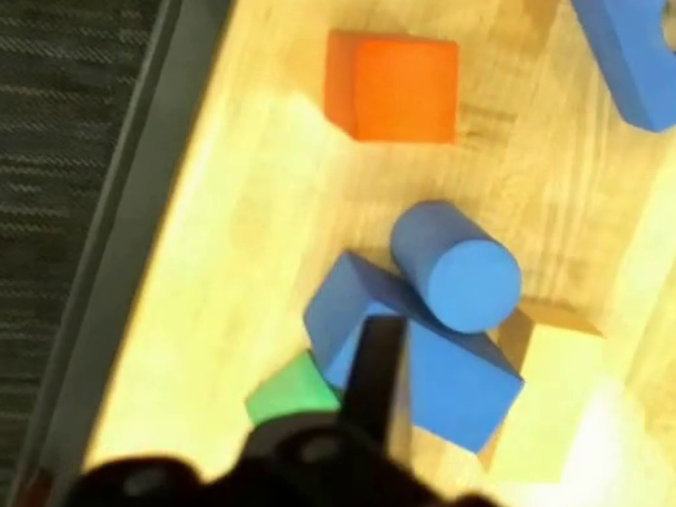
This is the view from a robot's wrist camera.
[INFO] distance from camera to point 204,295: 43.3 cm
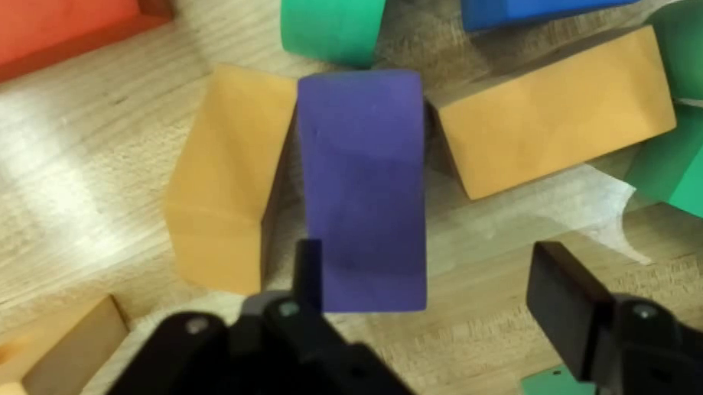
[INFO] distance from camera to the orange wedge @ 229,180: 21.4 cm
